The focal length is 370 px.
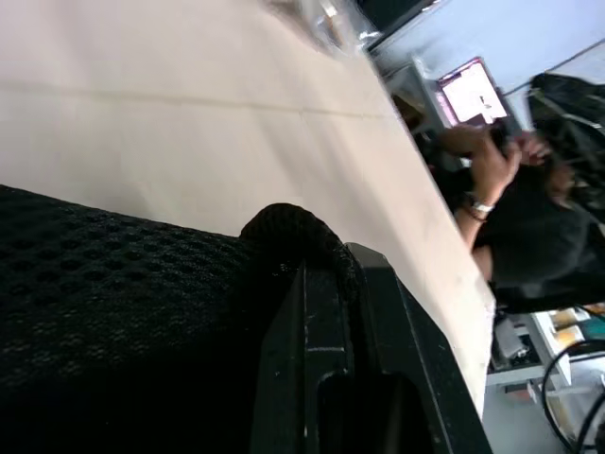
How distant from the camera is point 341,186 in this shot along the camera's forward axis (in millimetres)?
375

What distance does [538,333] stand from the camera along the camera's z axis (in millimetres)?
1156

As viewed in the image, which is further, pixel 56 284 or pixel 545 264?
pixel 545 264

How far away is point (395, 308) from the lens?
66 millimetres

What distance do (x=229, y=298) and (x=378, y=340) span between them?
3.5cm

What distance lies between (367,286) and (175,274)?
4.0cm

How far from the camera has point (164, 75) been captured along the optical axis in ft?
0.79

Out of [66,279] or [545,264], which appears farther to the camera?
[545,264]

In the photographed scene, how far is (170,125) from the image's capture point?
226 mm

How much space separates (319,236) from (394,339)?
30 mm

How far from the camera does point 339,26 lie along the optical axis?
19.65 inches

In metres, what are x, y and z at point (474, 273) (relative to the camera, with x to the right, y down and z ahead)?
(0.330, 0.087, 0.716)

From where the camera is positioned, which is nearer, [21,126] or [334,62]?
[21,126]

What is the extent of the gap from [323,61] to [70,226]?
18.52 inches

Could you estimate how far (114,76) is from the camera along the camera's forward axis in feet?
0.68

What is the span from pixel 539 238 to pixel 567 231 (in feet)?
0.21

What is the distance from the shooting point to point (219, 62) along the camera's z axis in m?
0.30

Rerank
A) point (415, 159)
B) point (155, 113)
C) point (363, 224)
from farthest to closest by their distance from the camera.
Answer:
point (415, 159)
point (363, 224)
point (155, 113)

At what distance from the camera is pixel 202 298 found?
0.253 feet

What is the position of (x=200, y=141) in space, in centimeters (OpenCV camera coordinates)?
(-6.6, -5.7, 24.1)

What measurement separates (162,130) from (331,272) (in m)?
0.18

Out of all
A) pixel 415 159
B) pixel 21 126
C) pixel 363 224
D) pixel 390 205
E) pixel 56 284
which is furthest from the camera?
pixel 415 159

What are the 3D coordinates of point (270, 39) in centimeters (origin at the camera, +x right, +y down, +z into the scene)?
(-3.4, -20.2, 39.3)
